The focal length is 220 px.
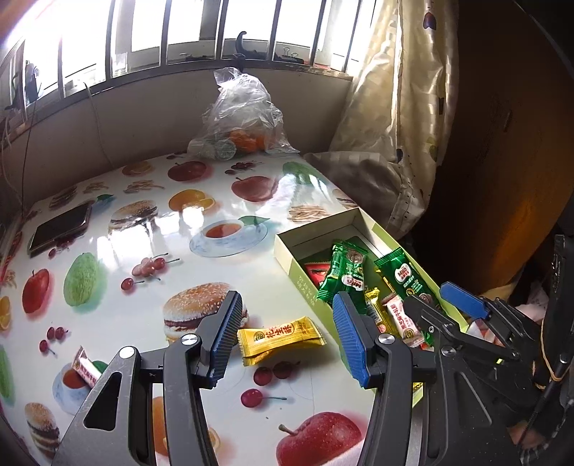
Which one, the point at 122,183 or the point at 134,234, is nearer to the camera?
the point at 134,234

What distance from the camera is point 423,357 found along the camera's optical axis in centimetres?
6.6

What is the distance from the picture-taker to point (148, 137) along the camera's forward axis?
0.420m

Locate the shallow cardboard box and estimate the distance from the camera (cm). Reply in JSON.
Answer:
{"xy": [287, 251], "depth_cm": 24.1}

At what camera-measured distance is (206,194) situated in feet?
1.166

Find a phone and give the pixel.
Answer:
(59, 229)

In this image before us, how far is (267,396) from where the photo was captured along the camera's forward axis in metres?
0.166

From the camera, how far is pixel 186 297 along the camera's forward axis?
0.735ft

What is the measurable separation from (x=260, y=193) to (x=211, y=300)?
21.1 centimetres

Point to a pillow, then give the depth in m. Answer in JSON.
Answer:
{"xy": [366, 179], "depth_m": 0.600}

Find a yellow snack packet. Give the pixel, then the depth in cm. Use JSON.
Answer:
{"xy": [282, 337], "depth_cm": 19.1}

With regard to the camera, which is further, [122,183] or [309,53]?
[309,53]

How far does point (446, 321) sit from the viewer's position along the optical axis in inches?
4.52

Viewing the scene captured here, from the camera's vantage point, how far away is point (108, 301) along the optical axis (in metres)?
0.196

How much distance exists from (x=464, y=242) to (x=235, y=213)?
2.844ft

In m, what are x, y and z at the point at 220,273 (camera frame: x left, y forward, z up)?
(0.078, 0.253, -0.039)

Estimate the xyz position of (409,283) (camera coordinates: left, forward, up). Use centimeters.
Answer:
(-14.8, 23.2, -5.1)

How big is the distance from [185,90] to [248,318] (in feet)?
1.689

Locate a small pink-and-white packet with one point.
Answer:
[84,369]

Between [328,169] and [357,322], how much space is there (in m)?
0.612

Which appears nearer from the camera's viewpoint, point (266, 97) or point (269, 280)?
point (269, 280)

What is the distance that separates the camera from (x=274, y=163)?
0.453 m
